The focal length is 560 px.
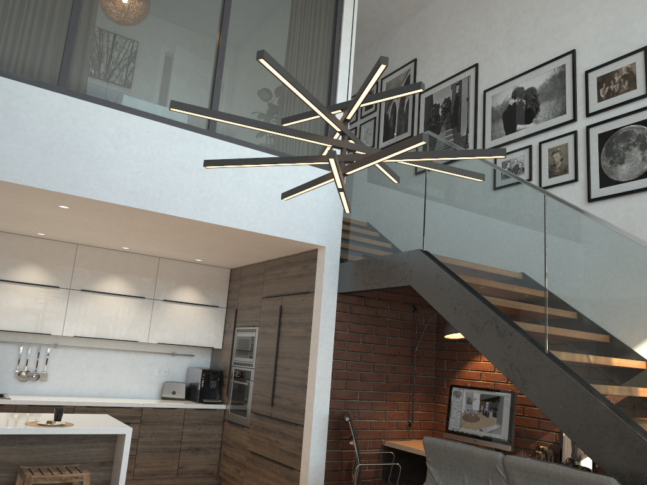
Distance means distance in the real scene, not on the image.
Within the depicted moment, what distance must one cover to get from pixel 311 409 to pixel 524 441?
1736mm

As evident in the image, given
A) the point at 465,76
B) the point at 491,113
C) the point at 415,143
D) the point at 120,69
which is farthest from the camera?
the point at 465,76

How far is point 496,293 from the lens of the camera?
354cm

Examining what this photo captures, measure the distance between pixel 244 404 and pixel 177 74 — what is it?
4.13 m

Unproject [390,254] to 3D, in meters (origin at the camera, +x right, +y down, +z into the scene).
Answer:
(0.54, 0.09, 4.52)

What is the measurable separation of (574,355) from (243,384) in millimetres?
4220

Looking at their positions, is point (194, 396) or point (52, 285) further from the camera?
point (194, 396)

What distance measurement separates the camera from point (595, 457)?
9.14 feet

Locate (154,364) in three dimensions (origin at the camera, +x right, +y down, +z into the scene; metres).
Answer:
(-1.93, 1.39, 6.39)

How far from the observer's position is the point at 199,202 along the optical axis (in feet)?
14.4

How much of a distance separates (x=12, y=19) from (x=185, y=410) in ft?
13.0

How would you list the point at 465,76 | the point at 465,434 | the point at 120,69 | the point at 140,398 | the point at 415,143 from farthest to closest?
the point at 140,398, the point at 465,76, the point at 465,434, the point at 120,69, the point at 415,143

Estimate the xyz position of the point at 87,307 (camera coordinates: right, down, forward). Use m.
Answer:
(-2.44, 0.68, 5.78)

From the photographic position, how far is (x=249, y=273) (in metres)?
6.25

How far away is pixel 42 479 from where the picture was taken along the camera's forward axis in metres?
3.40

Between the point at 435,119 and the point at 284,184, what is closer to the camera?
the point at 284,184

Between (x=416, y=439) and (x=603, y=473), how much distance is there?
173 centimetres

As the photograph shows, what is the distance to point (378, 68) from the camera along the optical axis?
63.3 inches

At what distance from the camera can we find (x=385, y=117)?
689cm

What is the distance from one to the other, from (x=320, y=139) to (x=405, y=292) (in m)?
3.68

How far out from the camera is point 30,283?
5.51m

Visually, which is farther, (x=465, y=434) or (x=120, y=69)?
(x=465, y=434)

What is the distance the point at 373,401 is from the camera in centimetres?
504
